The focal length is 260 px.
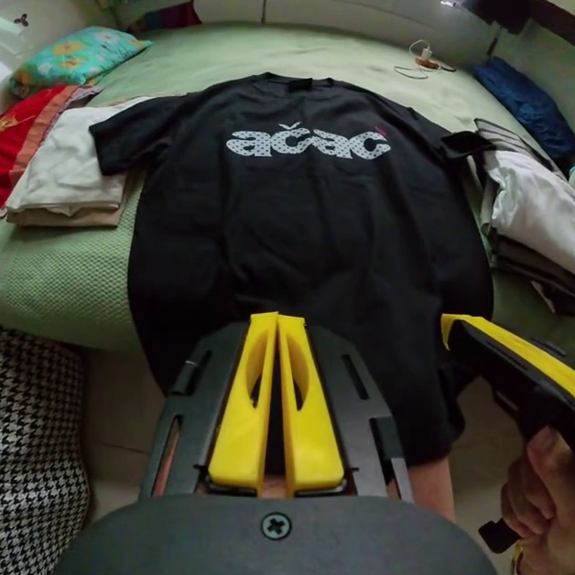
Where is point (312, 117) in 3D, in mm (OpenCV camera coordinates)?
(55, -368, 500)

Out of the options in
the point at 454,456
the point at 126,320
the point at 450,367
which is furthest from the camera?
the point at 454,456

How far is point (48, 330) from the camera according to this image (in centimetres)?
34.6

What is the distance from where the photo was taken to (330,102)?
0.539 metres

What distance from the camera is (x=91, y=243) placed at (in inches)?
14.18

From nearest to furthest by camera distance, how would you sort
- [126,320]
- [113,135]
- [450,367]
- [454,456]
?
[450,367]
[126,320]
[113,135]
[454,456]

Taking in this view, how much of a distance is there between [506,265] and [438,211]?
0.498ft

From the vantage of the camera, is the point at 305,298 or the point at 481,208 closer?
the point at 305,298

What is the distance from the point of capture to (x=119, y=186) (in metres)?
0.380

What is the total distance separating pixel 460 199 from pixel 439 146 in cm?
14.6

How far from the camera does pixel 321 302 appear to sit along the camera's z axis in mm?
335

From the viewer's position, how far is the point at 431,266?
33.1 centimetres

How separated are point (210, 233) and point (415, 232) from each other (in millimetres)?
305

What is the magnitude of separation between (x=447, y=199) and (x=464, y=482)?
3.165 ft

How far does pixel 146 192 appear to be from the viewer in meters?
0.394

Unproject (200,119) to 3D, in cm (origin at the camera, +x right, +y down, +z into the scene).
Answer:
(-17.7, -35.9, 47.1)

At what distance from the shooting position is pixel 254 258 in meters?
0.358

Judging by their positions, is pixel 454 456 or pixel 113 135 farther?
pixel 454 456

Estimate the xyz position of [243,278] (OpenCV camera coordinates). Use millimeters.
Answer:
(-60, -13, 348)

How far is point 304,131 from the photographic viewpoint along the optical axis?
0.469 metres

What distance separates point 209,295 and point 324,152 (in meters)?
0.335

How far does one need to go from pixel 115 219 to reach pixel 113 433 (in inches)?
27.67

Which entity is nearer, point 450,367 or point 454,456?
point 450,367
